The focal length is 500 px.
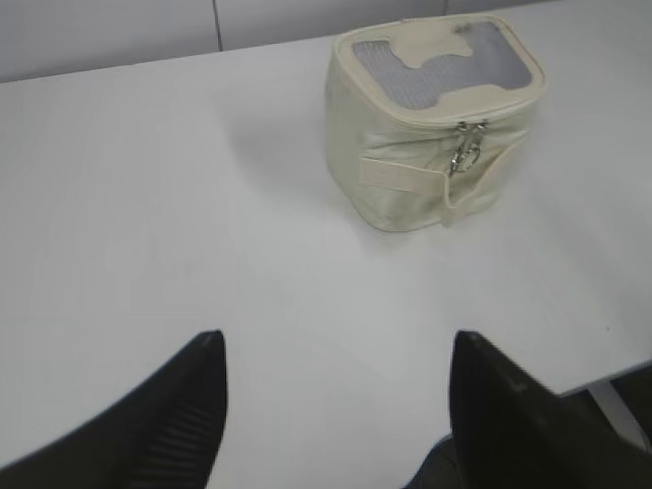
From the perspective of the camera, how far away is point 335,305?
45.2cm

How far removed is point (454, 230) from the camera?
0.509 m

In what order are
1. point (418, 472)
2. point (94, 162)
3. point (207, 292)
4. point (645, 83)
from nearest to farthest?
point (418, 472) < point (207, 292) < point (94, 162) < point (645, 83)

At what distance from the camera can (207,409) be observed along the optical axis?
0.103 m

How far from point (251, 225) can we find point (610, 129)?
44.7cm

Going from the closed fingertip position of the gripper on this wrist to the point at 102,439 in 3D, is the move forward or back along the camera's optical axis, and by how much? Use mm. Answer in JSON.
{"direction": "back", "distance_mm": 47}

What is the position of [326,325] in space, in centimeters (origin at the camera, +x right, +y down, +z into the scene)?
(0.0, 8.5, 43.9)

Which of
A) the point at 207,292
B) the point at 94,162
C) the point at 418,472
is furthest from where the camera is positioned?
the point at 94,162

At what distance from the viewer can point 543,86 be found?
0.411 meters

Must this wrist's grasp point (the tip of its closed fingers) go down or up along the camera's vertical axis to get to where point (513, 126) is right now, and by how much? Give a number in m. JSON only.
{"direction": "up", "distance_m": 0.116}

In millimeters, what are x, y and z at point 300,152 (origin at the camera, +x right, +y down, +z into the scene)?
(-30, -87, 576)

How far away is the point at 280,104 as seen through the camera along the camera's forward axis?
629mm

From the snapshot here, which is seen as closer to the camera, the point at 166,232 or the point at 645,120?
the point at 166,232

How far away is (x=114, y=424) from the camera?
78 millimetres

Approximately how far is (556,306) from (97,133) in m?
0.524

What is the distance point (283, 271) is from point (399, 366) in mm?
138

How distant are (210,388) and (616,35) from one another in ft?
2.776

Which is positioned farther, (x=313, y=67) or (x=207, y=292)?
(x=313, y=67)

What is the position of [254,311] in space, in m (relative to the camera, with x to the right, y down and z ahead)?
(-0.064, 0.074, 0.446)

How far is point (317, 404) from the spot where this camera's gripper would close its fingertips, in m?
0.294

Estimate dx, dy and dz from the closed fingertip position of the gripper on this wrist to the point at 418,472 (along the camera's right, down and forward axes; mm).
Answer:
(64, 145, 245)

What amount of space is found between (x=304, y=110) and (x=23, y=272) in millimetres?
350

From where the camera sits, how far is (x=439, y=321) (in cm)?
44.5

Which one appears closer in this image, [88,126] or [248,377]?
[248,377]

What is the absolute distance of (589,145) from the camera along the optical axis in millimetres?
593

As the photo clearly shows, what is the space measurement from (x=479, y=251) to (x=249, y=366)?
0.246m

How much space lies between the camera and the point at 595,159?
578 millimetres
